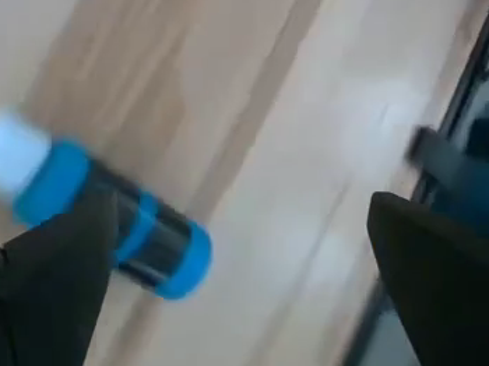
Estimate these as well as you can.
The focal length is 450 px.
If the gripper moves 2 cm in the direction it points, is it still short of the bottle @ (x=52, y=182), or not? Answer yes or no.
yes

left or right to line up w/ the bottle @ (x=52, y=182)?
left

